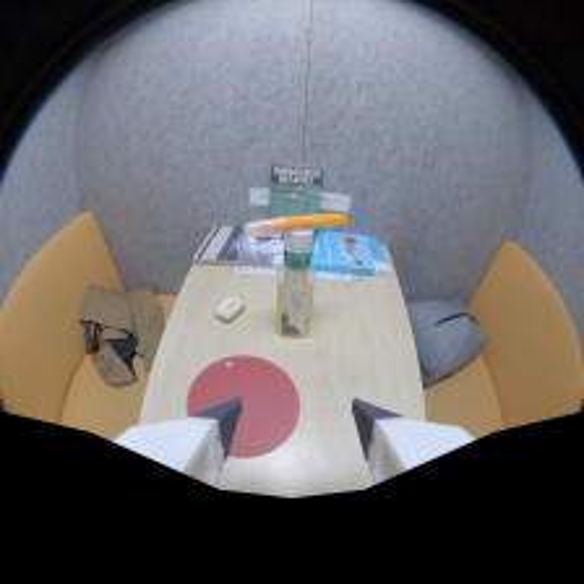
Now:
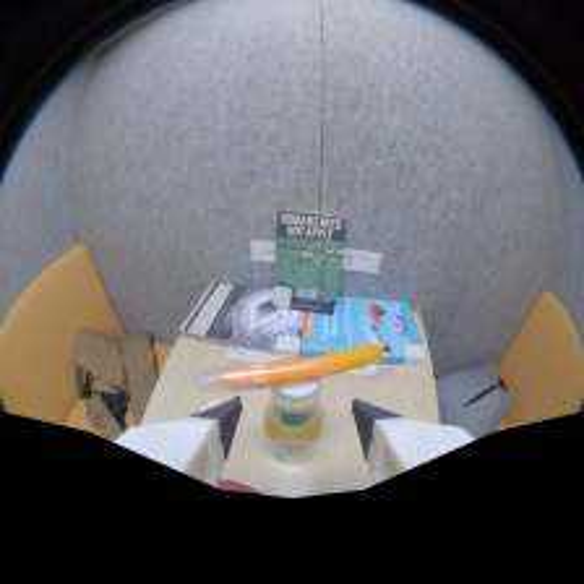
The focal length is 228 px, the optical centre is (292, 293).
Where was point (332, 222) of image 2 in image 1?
[313, 172]
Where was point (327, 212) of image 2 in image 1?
[309, 165]
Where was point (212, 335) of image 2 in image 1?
[222, 258]
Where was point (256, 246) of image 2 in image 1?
[254, 192]
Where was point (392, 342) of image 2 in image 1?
[363, 259]
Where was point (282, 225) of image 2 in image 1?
[275, 175]
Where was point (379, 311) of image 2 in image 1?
[352, 240]
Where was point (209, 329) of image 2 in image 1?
[219, 254]
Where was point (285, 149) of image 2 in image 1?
[277, 121]
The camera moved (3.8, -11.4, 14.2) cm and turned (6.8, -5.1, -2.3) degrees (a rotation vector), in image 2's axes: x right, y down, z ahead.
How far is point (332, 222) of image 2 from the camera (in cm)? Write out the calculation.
In image 1: (313, 172)
Lens distortion: too large to triangulate
Depth: about 44.0 cm
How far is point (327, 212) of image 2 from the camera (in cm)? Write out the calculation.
In image 1: (309, 165)
Lens distortion: too large to triangulate
Depth: about 44.9 cm
